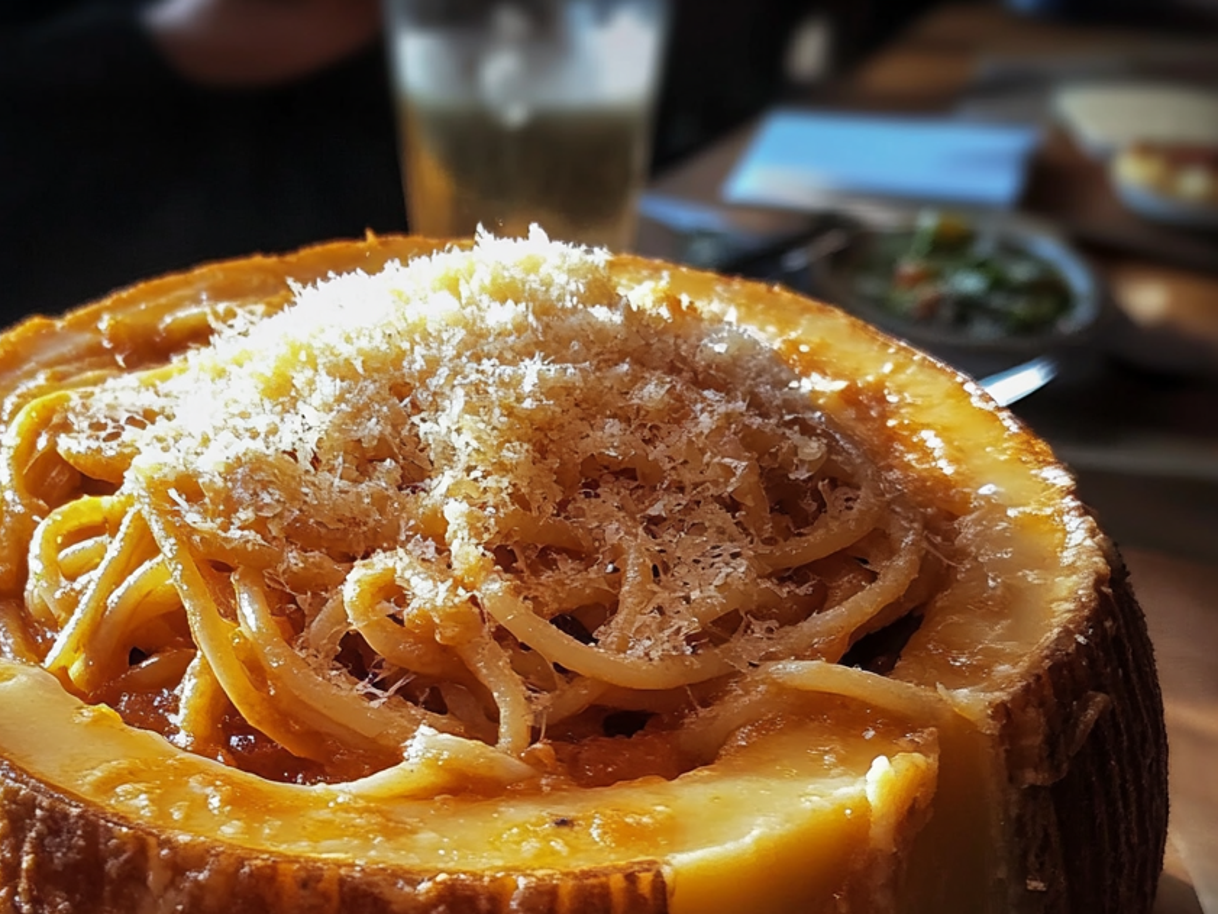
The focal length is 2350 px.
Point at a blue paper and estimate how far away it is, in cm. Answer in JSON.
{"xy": [881, 160], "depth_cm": 116.6}
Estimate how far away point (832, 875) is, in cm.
48.1
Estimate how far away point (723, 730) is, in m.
0.504
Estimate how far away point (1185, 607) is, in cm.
71.7
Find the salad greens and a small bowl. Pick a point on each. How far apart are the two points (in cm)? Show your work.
Salad greens: at (959, 280), depth ≈ 97.4 cm
Small bowl: at (979, 338), depth ≈ 91.2 cm
Difference in the image plane ≈ 3.5 cm
Depth difference = 97.4 - 91.2 = 6.2 cm
Distance = √(difference in the image plane² + depth difference²) = √(3.5² + 6.2²) = 7.1 cm
